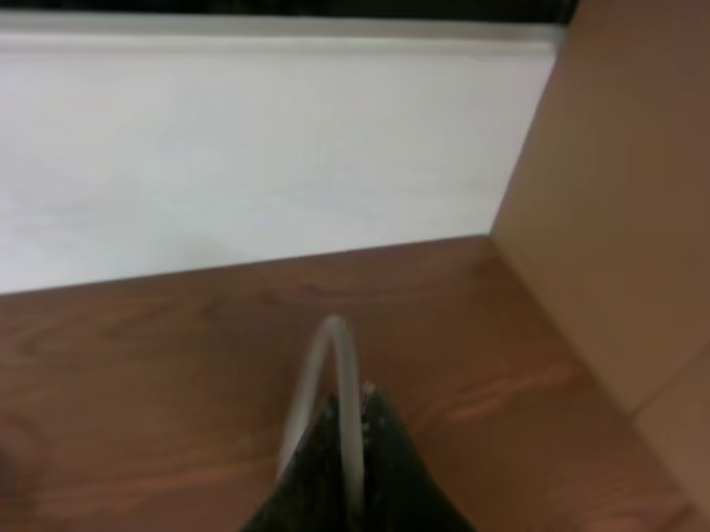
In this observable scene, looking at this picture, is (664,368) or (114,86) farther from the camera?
(664,368)

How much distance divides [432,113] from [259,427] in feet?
1.679

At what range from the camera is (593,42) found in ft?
2.189

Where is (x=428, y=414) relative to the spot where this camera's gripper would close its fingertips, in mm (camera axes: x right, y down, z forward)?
(102, 169, 564)

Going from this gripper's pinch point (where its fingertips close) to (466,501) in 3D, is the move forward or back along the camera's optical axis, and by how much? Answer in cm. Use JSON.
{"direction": "forward", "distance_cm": 48.6}

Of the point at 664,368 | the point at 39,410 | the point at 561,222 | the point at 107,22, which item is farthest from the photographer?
the point at 561,222

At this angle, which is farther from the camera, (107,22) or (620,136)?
(620,136)

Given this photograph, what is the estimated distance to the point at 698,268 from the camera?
1.882ft

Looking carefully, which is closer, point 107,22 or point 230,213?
point 107,22

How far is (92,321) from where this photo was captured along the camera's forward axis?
0.686 meters

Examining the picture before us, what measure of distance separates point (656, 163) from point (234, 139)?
0.546m

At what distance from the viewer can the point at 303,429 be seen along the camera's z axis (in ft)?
2.024

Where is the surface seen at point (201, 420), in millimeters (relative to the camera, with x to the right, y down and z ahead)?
(-195, 197, 604)

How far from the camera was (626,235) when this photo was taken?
66.4cm

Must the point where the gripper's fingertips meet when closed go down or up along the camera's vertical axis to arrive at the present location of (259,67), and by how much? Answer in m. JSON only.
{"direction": "up", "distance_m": 0.284}

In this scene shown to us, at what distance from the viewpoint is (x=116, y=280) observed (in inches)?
29.41

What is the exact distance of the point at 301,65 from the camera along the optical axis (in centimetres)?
61.3

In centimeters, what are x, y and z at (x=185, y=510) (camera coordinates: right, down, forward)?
(-18.9, 27.3, 52.7)

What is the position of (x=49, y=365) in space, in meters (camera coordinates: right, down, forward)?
(-0.408, 0.134, 0.626)

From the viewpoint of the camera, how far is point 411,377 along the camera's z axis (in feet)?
2.286

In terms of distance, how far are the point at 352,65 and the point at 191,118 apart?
223 mm

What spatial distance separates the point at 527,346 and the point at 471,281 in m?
0.151

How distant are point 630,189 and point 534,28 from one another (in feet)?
0.910

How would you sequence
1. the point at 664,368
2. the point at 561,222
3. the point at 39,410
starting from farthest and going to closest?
1. the point at 561,222
2. the point at 664,368
3. the point at 39,410

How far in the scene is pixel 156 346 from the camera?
0.671m

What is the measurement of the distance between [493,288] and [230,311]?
1.490ft

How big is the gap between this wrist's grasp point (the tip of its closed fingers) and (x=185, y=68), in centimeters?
58.1
